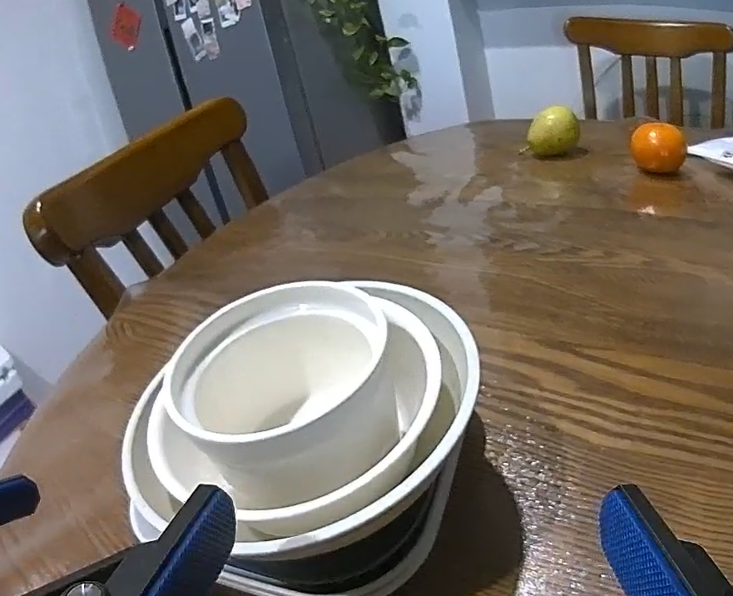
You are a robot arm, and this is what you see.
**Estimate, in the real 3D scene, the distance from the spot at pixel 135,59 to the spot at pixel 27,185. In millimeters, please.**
It comes to 546 millimeters.

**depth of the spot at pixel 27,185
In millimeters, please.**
Roughly 1440 millimeters from the viewpoint.

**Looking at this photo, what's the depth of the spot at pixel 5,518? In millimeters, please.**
168 millimeters or so.

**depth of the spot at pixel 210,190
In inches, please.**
It's 62.0 inches away.

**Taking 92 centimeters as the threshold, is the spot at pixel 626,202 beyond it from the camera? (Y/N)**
N

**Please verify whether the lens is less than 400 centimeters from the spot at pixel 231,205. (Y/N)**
Y

